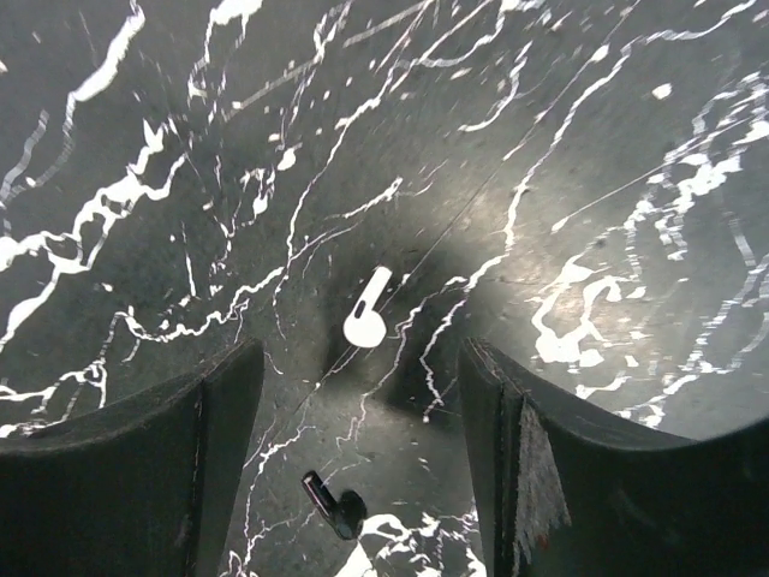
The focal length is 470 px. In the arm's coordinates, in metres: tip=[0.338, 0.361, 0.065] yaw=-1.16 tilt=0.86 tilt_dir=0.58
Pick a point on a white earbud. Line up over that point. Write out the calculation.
White earbud: pixel (364, 327)
Spot straight below the gripper: (381, 330)
Offset right in the picture ≈ -0.006 m
Offset up in the picture ≈ 0.001 m
Picture right, in the arm's axes = (cos(yaw), sin(yaw)) = (cos(-1.16), sin(-1.16)) = (0.399, -0.917)
Picture up, in the arm's axes = (-sin(yaw), cos(yaw)) = (0.917, 0.399)
Move = offset right × picture right + offset up × picture up = -0.006 × (0.399, -0.917) + 0.001 × (0.917, 0.399) = (-0.001, 0.006) m
Target = tip + move = (0.338, 0.361) + (-0.001, 0.006) = (0.337, 0.367) m
Distance to move = √((-0.001)² + 0.006²) = 0.006 m
Lined up to begin with (within 0.02 m)? 0.006 < 0.02, so yes
